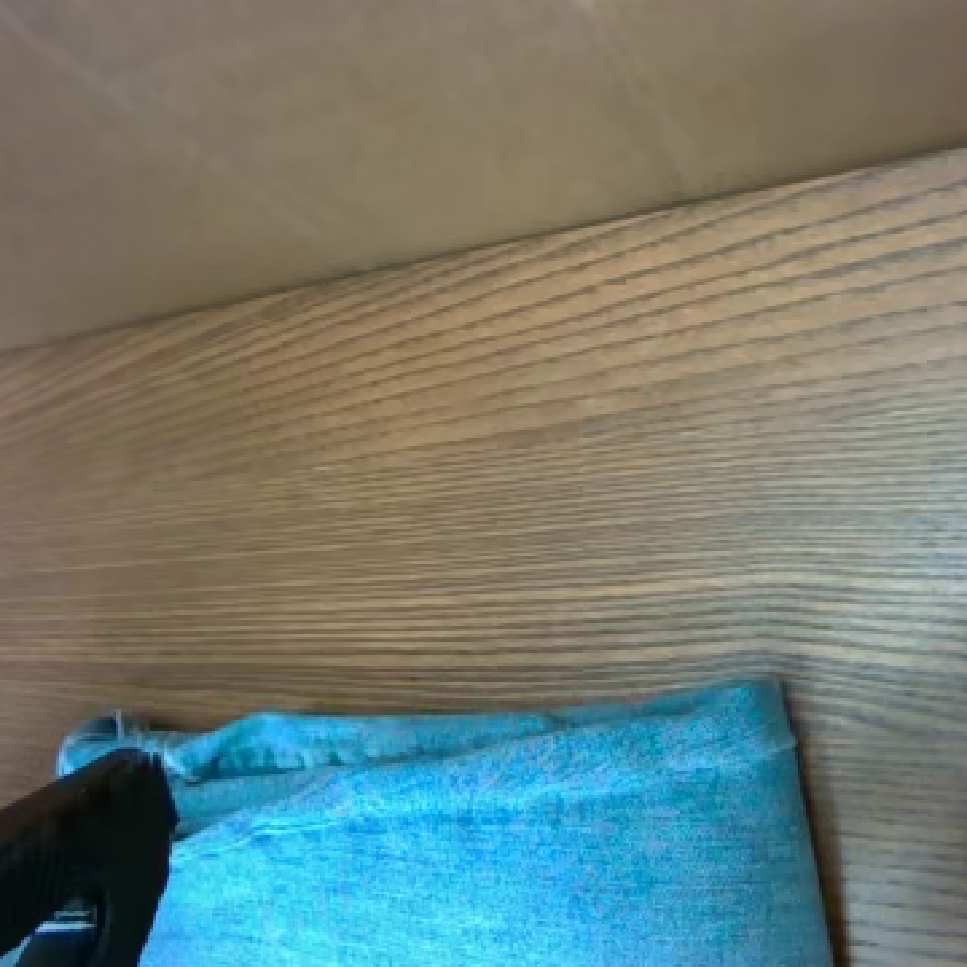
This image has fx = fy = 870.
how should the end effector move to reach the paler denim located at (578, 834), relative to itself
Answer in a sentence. Shift 0 cm to the right, 11 cm down and 10 cm forward.
